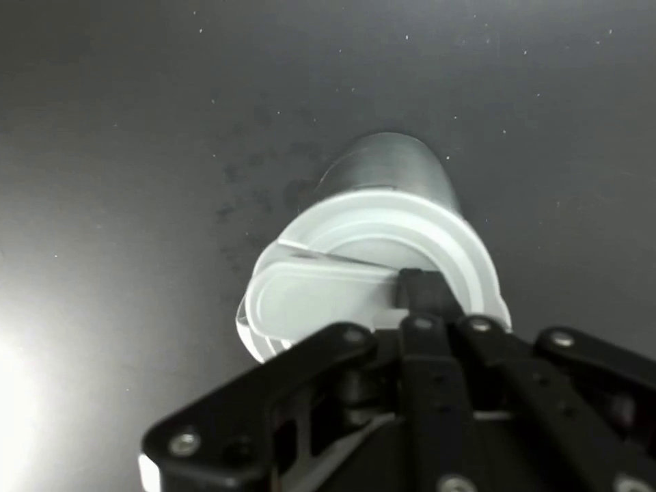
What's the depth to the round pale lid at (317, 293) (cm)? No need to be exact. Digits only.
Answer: 18
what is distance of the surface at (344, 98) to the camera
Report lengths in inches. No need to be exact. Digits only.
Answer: 15
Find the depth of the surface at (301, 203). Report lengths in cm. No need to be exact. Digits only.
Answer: 42
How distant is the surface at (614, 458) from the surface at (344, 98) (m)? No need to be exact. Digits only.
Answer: 0.35
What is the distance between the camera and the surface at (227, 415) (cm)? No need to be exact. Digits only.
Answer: 9
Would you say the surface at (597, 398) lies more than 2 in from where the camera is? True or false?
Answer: true
